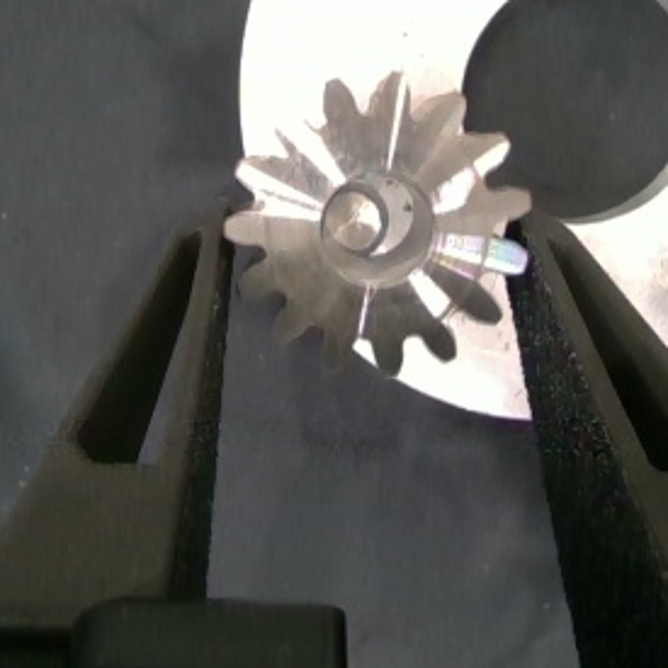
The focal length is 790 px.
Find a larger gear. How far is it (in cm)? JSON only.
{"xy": [375, 219], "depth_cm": 11.0}
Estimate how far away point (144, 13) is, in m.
0.160
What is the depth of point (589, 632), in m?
0.086
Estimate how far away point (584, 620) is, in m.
0.087
